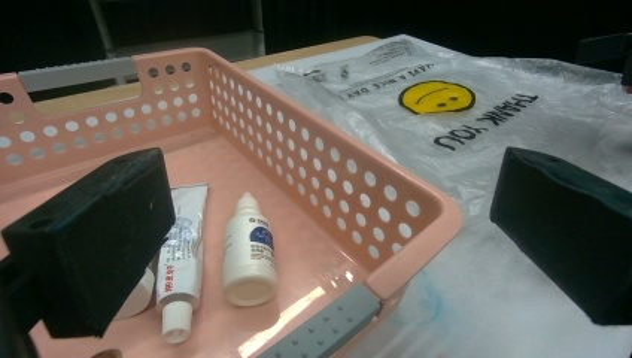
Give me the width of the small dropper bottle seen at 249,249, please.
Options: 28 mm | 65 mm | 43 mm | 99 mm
28 mm
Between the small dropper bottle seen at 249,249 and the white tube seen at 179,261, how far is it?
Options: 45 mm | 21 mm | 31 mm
45 mm
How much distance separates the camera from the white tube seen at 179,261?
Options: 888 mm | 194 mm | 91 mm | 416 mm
194 mm
